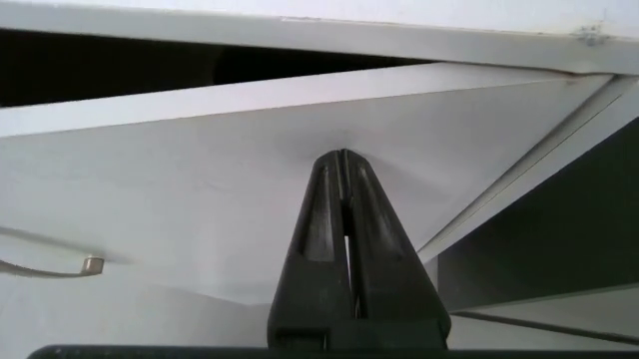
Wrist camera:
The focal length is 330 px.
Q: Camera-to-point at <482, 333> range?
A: About 82.5 centimeters.
